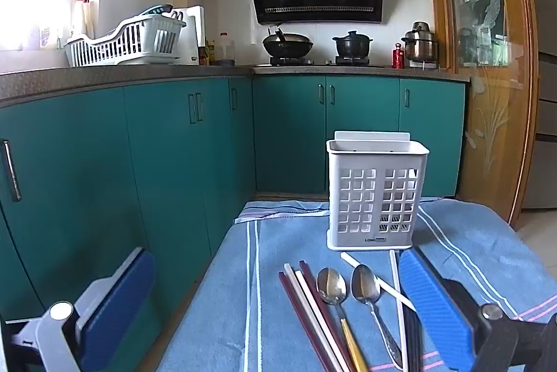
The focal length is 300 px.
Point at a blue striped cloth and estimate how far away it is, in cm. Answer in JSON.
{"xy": [228, 341], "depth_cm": 27.2}
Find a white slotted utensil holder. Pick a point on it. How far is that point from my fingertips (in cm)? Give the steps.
Where the fingertips would meet: at (275, 242), depth ≈ 13.1 cm
White slotted utensil holder: at (376, 193), depth ≈ 40.1 cm
Ahead = object depth - fingertip depth = 40.1 - 13.1 = 27.0 cm
Right of the fingertips ≈ 14.2 cm
Down from the fingertips ≈ 0.6 cm
Straight-line distance = sqrt(ahead^2 + right^2 + down^2) = sqrt(27.0^2 + 14.2^2 + 0.6^2) = 30.5 cm
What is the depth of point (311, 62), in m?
1.94
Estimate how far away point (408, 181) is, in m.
0.39
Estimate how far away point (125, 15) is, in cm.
125.1
